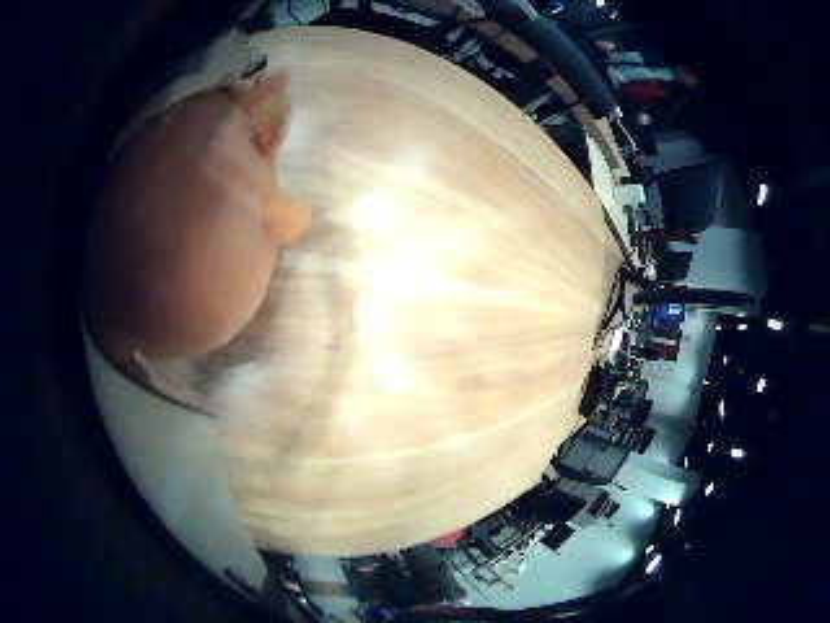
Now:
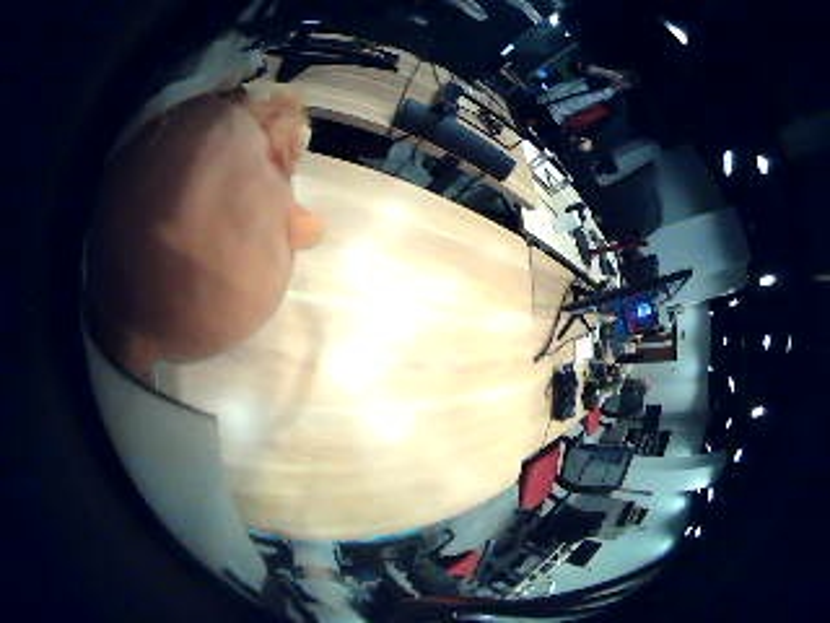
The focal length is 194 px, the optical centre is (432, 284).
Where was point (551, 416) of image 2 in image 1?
[578, 412]
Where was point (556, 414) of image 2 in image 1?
[582, 409]
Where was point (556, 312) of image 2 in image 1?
[608, 297]
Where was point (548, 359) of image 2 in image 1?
[592, 351]
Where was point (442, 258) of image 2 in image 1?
[528, 205]
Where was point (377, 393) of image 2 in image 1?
[415, 430]
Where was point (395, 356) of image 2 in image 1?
[450, 373]
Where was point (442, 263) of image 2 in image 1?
[528, 214]
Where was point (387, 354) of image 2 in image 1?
[438, 370]
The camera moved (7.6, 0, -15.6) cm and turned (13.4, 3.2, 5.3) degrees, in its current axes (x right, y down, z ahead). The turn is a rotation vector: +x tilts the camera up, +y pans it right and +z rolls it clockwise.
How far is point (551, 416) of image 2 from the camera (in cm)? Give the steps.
Same point in image 1: (578, 412)
Lens distortion: too large to triangulate
Estimated depth ≈ 55.2 cm
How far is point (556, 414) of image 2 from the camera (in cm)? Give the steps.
Same point in image 1: (582, 409)
Lens distortion: too large to triangulate
Estimated depth ≈ 54.0 cm
